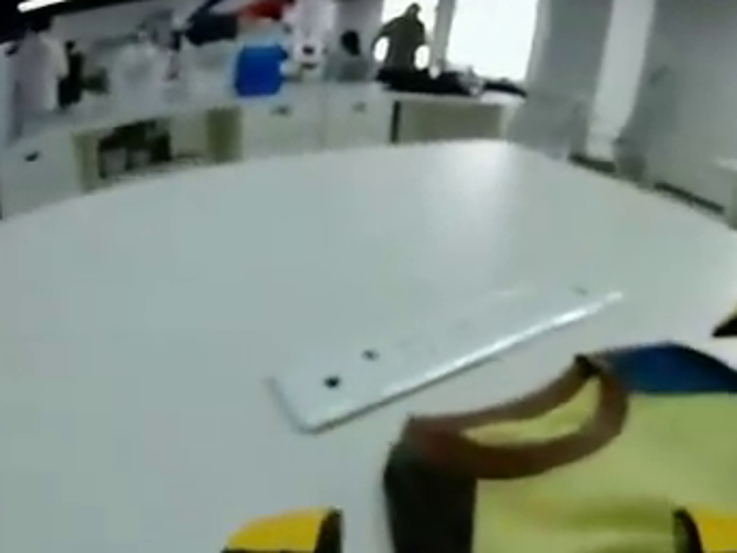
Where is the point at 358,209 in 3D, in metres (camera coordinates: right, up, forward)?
(-0.013, 0.077, 0.531)

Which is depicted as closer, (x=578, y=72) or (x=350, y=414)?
(x=350, y=414)

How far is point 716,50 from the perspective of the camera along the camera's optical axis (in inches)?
126.17

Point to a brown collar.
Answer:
(507, 442)

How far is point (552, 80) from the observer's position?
3.888m

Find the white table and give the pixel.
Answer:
(78, 356)

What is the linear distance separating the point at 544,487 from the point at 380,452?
0.080 m

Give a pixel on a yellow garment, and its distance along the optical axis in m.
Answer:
(593, 506), 0.158 m

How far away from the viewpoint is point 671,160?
12.679 ft

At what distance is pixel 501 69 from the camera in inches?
191.69

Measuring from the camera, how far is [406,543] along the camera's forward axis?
6.05 inches

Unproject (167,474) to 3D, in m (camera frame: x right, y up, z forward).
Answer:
(-0.106, -0.090, 0.196)

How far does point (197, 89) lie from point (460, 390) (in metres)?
2.109

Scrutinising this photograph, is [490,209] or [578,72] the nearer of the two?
[490,209]

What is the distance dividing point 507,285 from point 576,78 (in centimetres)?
415.3

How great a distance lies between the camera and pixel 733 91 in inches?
124.09

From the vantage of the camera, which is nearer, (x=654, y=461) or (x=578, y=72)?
(x=654, y=461)

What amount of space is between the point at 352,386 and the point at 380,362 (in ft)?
0.092

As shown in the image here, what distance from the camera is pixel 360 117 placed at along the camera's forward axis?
2215mm

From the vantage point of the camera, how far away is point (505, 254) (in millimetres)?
423
